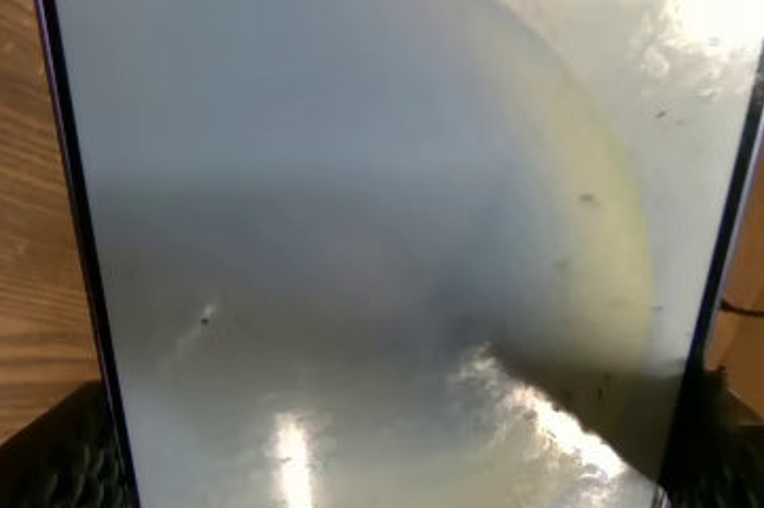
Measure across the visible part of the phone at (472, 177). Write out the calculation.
Real span ≈ 7.6 cm
Edge pixels: (68, 177), (748, 177)
Span in the image = 748 − 68 = 680 px
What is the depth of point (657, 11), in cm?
6.9
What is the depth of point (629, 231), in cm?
7.9
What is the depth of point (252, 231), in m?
0.079
